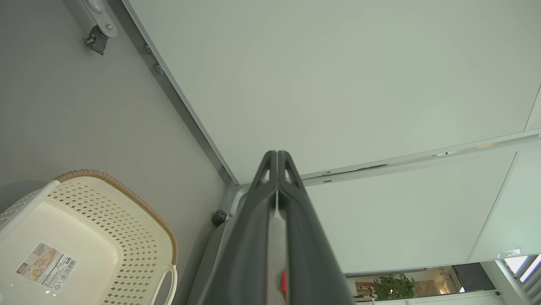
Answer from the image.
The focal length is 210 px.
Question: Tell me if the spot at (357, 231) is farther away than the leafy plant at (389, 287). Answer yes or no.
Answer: No

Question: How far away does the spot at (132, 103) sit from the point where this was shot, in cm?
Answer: 60.2 centimeters

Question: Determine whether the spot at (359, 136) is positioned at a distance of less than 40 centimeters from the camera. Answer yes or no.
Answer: No

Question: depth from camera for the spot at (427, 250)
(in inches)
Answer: 47.1 inches

